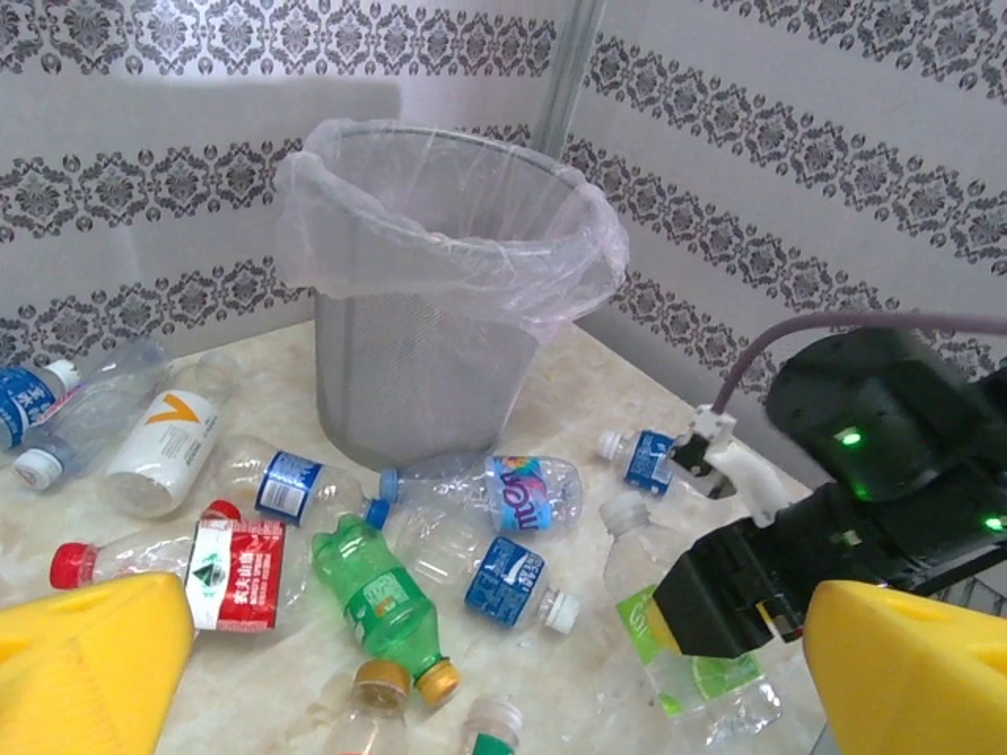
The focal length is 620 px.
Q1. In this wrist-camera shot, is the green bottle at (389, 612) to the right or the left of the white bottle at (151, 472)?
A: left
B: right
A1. B

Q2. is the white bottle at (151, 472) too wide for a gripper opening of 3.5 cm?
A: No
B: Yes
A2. B

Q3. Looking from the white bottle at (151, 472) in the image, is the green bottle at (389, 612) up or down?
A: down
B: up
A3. A

